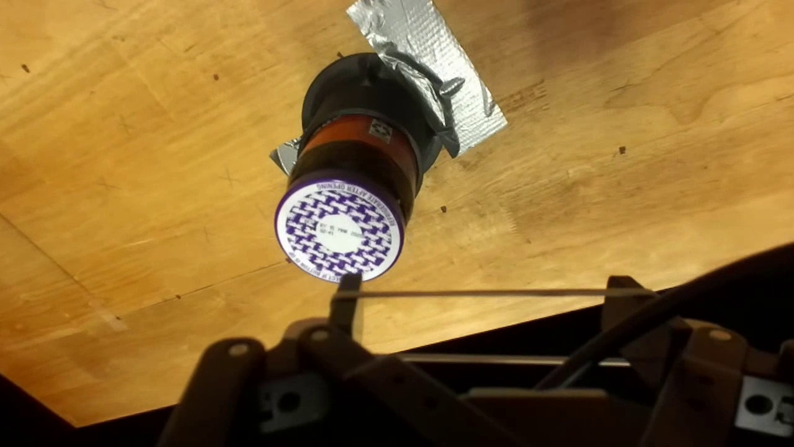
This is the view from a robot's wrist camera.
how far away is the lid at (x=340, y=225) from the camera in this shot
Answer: Approximately 22.3 cm.
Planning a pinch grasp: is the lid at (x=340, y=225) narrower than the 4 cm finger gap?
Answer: No
